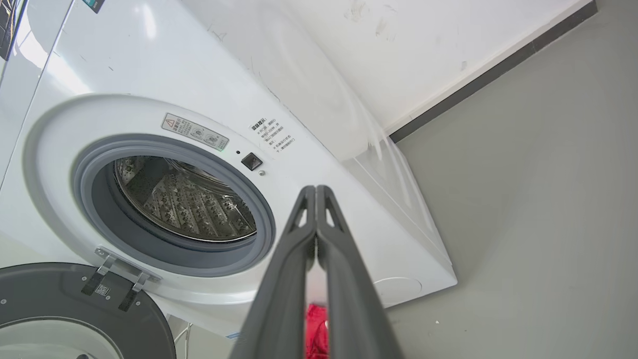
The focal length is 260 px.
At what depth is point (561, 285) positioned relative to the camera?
428 millimetres

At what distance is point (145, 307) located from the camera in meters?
0.530

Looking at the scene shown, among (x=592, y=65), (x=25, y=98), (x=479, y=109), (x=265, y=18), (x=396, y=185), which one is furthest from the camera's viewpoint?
(x=479, y=109)

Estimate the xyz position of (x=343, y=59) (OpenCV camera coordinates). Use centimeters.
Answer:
(7.8, -38.4, 83.1)

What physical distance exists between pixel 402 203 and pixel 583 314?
31.8 cm

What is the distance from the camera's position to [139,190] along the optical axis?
0.589m

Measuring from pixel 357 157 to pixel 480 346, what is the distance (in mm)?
399

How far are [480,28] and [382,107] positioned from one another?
1.172 ft

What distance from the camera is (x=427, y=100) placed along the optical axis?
902mm

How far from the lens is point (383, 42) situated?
0.795 metres

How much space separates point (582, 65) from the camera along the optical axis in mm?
648

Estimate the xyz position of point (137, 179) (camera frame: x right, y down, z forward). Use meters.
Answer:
(-0.426, 0.000, 0.590)

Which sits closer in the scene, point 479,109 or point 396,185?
point 396,185

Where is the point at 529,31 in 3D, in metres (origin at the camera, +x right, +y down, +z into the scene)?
(0.620, -0.434, 0.751)

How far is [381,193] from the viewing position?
42.5 centimetres

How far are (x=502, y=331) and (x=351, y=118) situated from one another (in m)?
0.478

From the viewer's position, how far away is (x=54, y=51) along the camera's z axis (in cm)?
25.8

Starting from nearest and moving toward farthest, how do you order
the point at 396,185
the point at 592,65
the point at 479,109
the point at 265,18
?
the point at 265,18
the point at 396,185
the point at 592,65
the point at 479,109

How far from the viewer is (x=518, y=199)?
1.865ft

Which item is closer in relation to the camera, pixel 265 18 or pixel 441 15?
pixel 265 18

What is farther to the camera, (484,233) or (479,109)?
(479,109)

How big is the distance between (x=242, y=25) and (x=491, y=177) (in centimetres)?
64.4

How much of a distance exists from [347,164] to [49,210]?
20.91 inches
